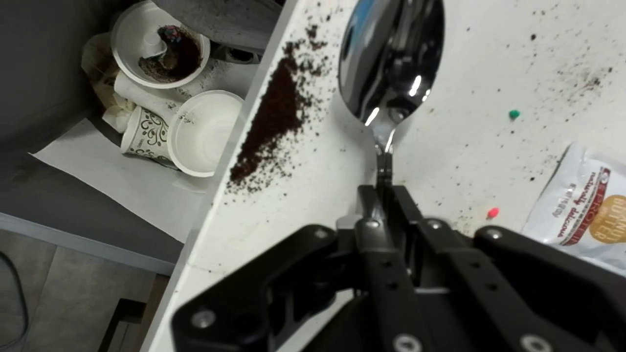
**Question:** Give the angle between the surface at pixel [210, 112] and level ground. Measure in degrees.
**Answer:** Around 13 degrees

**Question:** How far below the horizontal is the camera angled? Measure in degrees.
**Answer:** Around 66 degrees

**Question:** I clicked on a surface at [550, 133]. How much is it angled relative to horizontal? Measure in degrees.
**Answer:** Around 0 degrees

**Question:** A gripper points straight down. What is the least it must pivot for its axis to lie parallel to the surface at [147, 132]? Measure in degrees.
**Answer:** Around 81 degrees

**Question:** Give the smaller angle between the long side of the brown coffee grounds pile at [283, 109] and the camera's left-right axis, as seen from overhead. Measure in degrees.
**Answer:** Around 64 degrees

